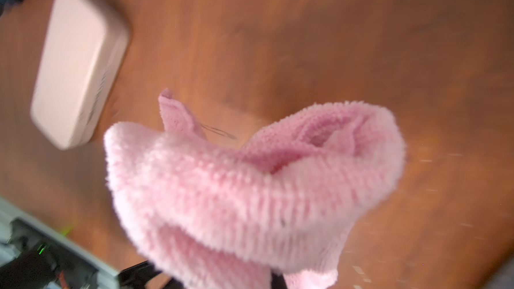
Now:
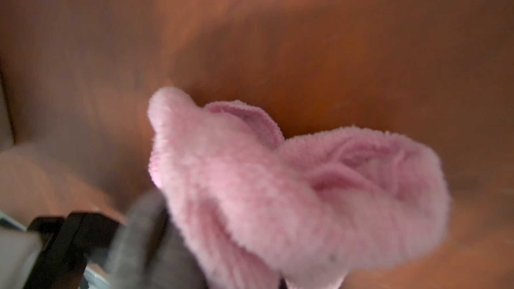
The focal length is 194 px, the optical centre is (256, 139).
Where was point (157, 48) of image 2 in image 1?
[244, 85]
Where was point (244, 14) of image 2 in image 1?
[297, 74]
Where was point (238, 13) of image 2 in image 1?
[294, 74]
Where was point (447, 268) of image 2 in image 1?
[398, 212]
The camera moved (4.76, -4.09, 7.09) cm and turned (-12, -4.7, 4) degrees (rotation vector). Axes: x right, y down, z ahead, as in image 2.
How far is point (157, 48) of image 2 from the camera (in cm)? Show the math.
Match in image 1: (244, 85)
Lens distortion: small, but non-square pixels can throw off triangulation
Depth by eye ≈ 9.5 cm
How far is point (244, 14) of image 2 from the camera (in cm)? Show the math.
Match in image 1: (297, 74)
Lens distortion: small, but non-square pixels can throw off triangulation
Depth by eye ≈ 7.6 cm
